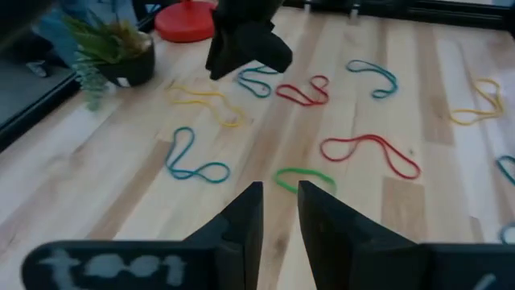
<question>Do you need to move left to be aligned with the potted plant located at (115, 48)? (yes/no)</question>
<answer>yes</answer>
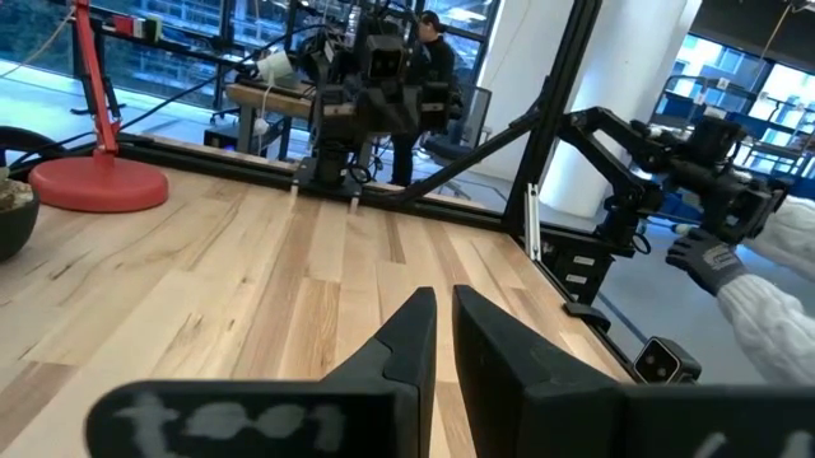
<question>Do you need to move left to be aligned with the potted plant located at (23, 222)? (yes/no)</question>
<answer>yes</answer>
